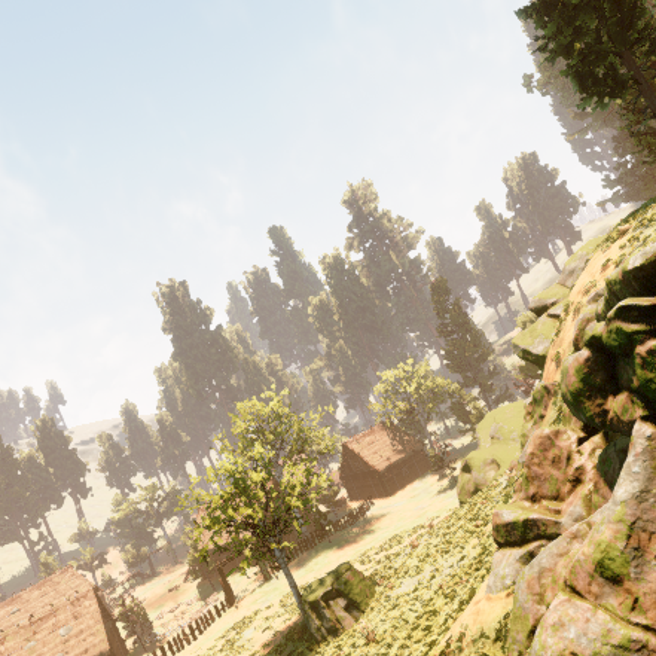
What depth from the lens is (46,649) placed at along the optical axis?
36.2 meters

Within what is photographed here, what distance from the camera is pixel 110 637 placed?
131ft

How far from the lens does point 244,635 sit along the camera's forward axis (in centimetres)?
2929

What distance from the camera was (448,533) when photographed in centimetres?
2256

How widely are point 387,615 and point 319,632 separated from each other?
14.0ft

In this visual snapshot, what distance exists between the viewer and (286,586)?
36.0 metres

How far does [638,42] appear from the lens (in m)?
19.9

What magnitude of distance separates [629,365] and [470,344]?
6162cm

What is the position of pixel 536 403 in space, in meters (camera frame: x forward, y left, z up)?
(17.57, -7.81, -2.97)

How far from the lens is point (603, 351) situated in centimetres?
895

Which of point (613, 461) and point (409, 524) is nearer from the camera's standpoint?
point (613, 461)

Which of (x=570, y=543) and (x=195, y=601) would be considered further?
(x=195, y=601)

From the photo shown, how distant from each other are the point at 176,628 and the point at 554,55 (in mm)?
55726

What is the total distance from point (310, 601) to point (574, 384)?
58.0ft

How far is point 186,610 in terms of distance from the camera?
49.7 m

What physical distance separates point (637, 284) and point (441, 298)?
63.1m

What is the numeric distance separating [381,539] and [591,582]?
32995mm

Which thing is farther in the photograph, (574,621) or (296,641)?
(296,641)

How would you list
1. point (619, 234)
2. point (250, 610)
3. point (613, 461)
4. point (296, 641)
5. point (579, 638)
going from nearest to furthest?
point (579, 638) < point (613, 461) < point (619, 234) < point (296, 641) < point (250, 610)

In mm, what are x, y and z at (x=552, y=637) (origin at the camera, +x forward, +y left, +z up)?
(6807, -3480, -4814)

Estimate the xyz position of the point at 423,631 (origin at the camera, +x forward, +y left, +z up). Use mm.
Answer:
(15373, -3322, -10632)

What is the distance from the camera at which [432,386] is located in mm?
59494

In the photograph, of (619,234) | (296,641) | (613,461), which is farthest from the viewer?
(296,641)
